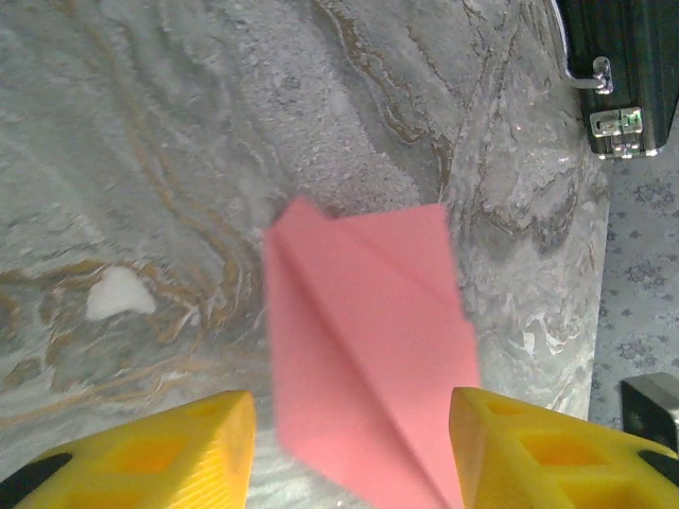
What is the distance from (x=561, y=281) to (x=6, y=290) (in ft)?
1.50

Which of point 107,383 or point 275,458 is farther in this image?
point 275,458

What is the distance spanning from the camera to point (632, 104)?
371mm

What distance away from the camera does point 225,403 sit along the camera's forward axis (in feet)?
0.27

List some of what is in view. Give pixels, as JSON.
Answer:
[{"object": "paper plane", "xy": [366, 328]}]

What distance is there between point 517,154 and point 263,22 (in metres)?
0.24

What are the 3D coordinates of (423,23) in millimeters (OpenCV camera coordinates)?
(45, -133, 237)

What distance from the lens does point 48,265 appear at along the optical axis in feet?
0.41

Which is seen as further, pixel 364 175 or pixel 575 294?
pixel 575 294

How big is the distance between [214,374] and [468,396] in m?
0.12

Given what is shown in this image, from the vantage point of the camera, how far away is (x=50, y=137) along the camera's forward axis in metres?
0.12

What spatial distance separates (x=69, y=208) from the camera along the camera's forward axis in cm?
12.7

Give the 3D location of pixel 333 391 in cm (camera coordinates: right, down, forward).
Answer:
(-0.5, 6.5, 19.9)

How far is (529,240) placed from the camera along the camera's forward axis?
1.215 ft

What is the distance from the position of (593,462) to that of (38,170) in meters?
0.15

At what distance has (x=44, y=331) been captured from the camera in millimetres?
126

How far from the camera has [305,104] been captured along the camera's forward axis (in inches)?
7.28

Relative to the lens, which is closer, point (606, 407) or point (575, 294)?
point (575, 294)
